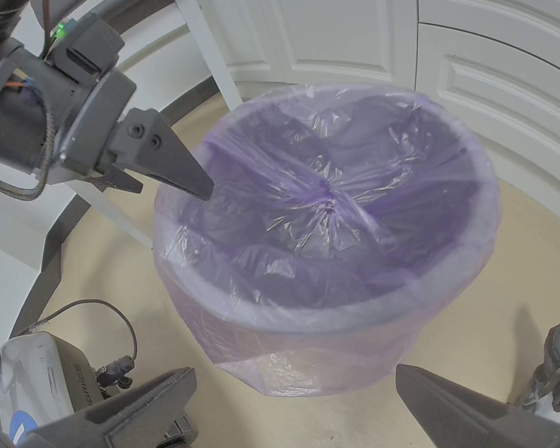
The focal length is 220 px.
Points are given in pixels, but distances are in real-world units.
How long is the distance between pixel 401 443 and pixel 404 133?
358 millimetres

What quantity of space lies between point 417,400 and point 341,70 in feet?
2.023

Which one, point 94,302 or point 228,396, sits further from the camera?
point 94,302

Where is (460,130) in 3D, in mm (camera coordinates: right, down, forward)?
(123, -70, 121)

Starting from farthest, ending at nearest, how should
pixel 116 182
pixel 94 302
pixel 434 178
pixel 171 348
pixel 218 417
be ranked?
pixel 94 302 > pixel 171 348 > pixel 218 417 > pixel 116 182 > pixel 434 178

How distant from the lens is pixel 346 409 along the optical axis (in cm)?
21.5

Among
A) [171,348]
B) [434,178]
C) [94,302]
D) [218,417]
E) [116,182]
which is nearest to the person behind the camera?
[434,178]

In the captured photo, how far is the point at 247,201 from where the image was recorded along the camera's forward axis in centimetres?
21.1

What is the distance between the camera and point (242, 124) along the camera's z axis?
0.694 ft

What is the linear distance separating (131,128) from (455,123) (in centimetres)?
19.6

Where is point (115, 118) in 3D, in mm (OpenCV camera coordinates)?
(-72, -49, 81)

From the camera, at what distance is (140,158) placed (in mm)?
89

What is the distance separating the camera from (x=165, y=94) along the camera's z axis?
0.905m

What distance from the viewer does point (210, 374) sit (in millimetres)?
291

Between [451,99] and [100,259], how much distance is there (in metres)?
0.990

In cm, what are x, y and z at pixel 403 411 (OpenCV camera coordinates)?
(16.1, 23.7, 19.1)

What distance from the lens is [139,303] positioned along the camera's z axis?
421mm

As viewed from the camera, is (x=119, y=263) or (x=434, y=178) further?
(x=119, y=263)

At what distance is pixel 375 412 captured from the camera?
20.2 cm

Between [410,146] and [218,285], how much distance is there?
188mm

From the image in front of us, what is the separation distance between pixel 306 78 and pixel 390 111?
0.504 meters

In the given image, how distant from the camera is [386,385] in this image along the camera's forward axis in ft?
0.724
